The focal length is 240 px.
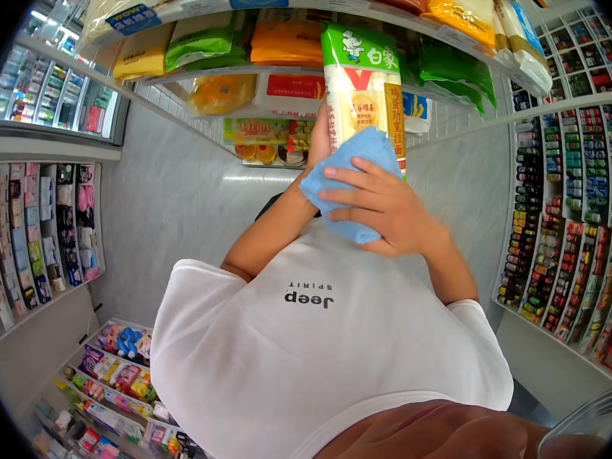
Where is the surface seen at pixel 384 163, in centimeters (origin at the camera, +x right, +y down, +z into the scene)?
(9.9, -8.3, 27.6)

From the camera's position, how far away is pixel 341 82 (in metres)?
0.24

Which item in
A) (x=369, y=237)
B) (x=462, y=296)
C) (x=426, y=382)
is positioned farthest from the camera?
(x=462, y=296)

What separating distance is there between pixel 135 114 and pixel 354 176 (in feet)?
6.14

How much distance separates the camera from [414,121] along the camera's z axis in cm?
54.9

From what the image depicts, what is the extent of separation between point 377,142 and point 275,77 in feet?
1.46

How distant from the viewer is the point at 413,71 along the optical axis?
314 millimetres

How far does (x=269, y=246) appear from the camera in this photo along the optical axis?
36.6 cm

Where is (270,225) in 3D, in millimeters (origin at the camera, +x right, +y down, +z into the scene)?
(-56, -6, 364)

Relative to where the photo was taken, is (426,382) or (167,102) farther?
(167,102)

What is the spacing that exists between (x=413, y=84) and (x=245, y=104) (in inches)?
16.91

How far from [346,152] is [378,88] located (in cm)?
10.6

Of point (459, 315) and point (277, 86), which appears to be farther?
point (277, 86)

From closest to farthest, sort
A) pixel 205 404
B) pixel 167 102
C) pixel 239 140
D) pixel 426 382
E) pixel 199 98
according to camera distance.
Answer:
pixel 205 404 → pixel 426 382 → pixel 167 102 → pixel 199 98 → pixel 239 140

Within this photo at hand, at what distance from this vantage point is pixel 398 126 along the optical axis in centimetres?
29.3

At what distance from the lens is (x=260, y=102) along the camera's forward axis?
0.55 m

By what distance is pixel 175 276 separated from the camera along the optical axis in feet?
0.88

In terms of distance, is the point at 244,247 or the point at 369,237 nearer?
the point at 369,237

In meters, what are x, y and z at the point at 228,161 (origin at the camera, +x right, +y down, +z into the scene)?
(-0.513, -0.449, 1.454)

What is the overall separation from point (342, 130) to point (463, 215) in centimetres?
177.1

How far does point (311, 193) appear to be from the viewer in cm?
30.8

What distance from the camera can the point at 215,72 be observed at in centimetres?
32.4

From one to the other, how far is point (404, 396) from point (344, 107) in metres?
0.30
